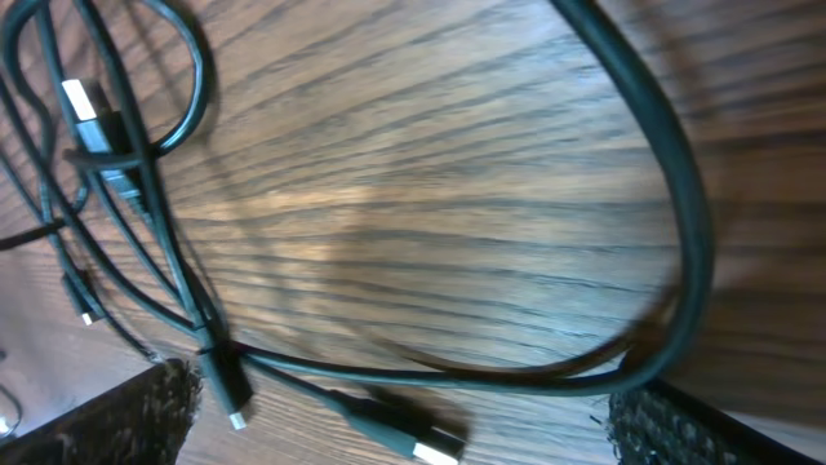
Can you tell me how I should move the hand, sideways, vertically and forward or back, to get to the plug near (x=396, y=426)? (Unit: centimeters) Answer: left 0.4 cm / down 4.3 cm / forward 2.5 cm
